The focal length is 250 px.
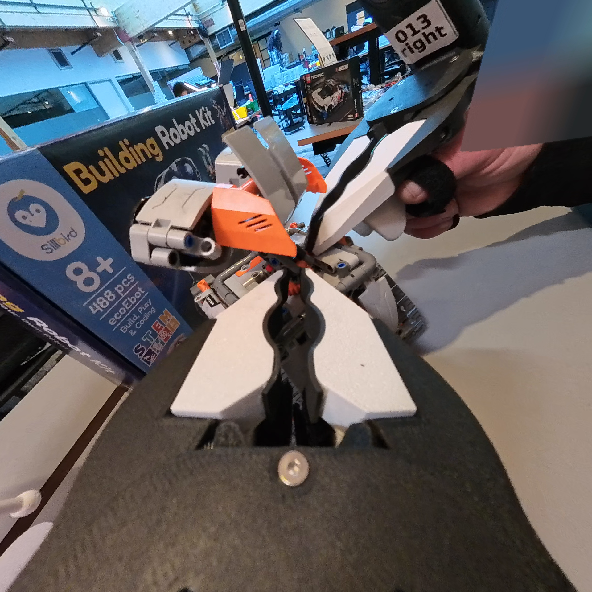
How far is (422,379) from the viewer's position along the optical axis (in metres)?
0.07

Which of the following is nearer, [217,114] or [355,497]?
[355,497]

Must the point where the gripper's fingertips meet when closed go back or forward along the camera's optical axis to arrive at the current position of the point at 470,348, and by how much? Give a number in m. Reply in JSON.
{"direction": "forward", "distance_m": 0.060}

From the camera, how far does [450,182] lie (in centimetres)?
15.7

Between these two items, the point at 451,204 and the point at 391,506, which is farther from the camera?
the point at 451,204

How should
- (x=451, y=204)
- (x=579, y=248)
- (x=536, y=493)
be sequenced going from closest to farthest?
(x=536, y=493) → (x=451, y=204) → (x=579, y=248)

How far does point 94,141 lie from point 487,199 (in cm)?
30.4

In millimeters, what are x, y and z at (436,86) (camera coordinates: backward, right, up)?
(-152, 86, 128)

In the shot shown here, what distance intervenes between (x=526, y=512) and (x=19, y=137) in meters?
7.62

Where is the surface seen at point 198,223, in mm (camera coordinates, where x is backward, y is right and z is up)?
(-108, -42, 32)

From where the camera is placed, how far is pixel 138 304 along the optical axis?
8.06 inches

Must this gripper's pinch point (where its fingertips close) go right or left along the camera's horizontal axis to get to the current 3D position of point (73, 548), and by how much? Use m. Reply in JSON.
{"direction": "left", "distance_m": 0.038}

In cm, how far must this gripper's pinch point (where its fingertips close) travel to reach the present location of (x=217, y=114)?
27.8

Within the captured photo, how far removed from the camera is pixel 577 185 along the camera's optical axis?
196 millimetres

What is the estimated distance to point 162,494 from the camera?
4.6 cm

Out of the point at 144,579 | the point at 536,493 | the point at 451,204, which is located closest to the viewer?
the point at 144,579

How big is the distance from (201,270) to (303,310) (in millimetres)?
64

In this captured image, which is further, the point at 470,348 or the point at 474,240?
the point at 474,240

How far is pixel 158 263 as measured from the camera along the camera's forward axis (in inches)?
4.08

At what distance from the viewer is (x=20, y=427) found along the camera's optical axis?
0.30 m

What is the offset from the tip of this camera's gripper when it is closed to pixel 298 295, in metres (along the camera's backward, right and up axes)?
(0.000, 0.002, -0.015)

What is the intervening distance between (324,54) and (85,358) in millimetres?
2165

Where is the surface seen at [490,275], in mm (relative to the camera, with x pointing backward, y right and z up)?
(-261, 204, 21)

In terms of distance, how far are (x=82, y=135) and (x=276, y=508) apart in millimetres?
238

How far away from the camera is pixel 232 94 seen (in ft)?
9.43

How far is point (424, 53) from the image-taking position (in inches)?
6.82

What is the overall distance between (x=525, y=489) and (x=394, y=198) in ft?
0.64
